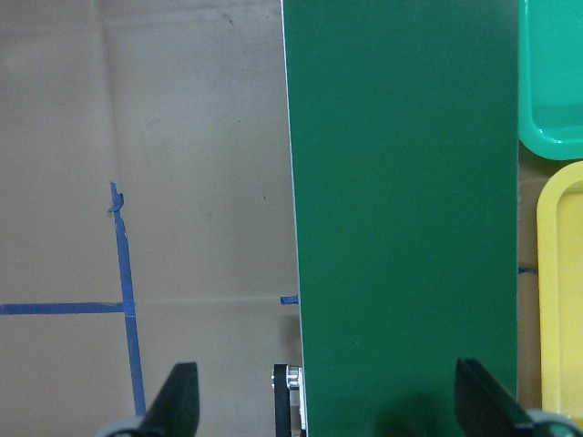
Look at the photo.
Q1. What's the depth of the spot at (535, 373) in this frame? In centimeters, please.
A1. 36.1

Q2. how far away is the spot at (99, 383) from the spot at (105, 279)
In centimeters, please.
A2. 10.2

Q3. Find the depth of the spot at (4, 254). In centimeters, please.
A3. 38.4

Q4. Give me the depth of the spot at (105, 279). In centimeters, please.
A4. 38.0

